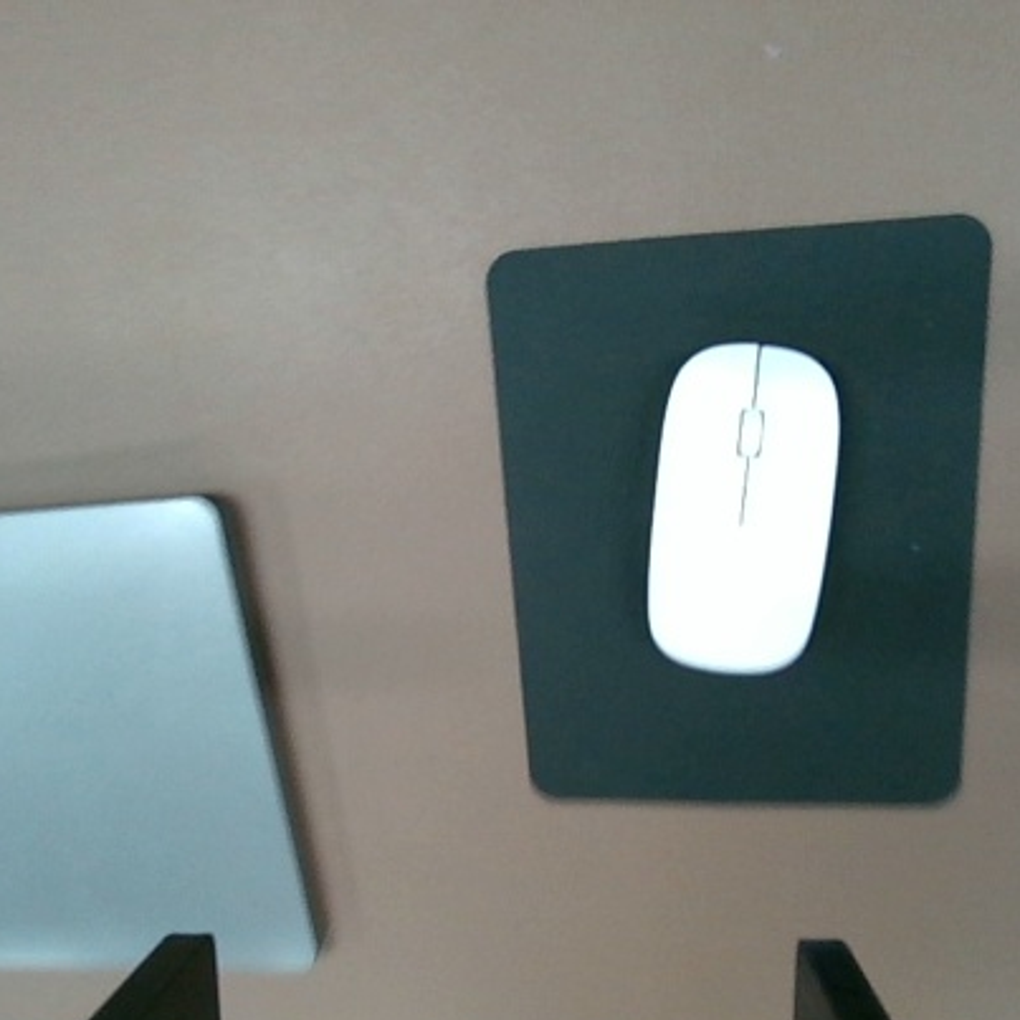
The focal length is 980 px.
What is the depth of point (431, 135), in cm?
32.4
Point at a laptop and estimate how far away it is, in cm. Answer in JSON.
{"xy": [16, 765], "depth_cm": 42.3}
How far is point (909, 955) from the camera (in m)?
0.395
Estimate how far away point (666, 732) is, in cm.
38.0
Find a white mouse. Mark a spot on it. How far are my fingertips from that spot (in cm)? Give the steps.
Where the fingertips would meet: at (506, 989), depth ≈ 16.4 cm
White mouse: at (752, 411), depth ≈ 30.9 cm
Ahead = object depth - fingertip depth = 30.9 - 16.4 = 14.5 cm
Right of the fingertips ≈ 6.9 cm
Down from the fingertips ≈ -12.8 cm
Straight-line distance = √(ahead² + right² + down²) = √(14.5² + 6.9² + (-12.8)²) = 20.5 cm
